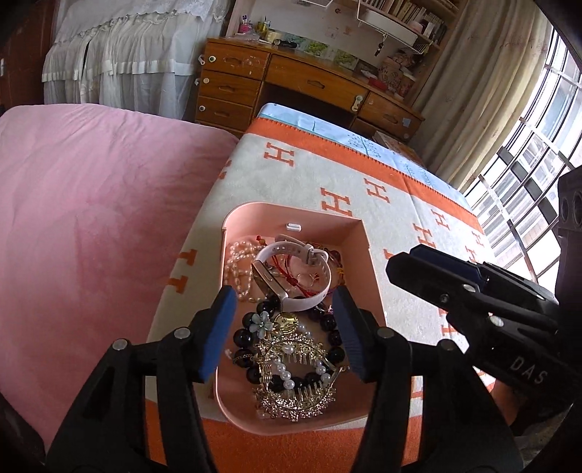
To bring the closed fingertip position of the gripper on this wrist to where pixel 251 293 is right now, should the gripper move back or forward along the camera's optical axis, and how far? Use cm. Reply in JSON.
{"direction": "forward", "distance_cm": 5.1}

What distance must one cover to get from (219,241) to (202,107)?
1.165m

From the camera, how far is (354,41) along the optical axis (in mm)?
1053

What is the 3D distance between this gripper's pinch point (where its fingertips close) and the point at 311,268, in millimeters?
91

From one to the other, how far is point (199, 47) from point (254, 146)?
104.5 centimetres

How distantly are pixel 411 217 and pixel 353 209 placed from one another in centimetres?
13.4

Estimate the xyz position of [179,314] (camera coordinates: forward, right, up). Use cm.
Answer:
(15.7, -8.6, -7.1)

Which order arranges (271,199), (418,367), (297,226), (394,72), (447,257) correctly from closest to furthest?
(418,367), (447,257), (297,226), (271,199), (394,72)

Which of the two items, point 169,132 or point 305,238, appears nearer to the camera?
point 305,238

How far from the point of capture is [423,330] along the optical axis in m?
0.209

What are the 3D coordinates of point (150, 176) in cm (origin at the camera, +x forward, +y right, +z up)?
(39.2, -28.0, 10.6)

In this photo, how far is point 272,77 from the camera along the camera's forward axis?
91.0 cm

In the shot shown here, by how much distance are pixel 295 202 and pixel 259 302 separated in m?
0.138

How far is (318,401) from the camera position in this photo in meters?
0.120

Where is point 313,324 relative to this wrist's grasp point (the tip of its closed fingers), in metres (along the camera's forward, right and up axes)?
(0.048, 0.025, -0.048)

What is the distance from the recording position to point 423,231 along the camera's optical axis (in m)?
0.330

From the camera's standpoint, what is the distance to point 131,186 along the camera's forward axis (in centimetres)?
36.5

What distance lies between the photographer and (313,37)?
108.2 centimetres

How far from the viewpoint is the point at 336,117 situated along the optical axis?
3.425ft

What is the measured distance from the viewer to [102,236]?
0.287 m

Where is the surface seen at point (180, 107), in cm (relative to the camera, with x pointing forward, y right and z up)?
(105.9, -60.9, 69.7)

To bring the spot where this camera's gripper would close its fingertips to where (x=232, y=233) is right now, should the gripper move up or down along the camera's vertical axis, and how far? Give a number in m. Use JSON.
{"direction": "up", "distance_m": 0.030}

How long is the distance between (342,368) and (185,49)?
51.73 inches

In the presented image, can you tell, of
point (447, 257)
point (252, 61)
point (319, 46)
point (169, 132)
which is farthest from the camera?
point (319, 46)

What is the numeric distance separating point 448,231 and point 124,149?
0.749 metres

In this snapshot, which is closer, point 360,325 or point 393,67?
point 360,325
